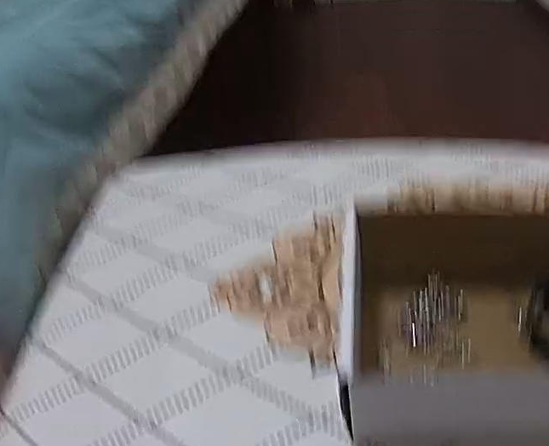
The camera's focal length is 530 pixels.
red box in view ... NO
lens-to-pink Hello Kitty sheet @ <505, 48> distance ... not in this picture
open cardboard box position in the image ... <500, 397>
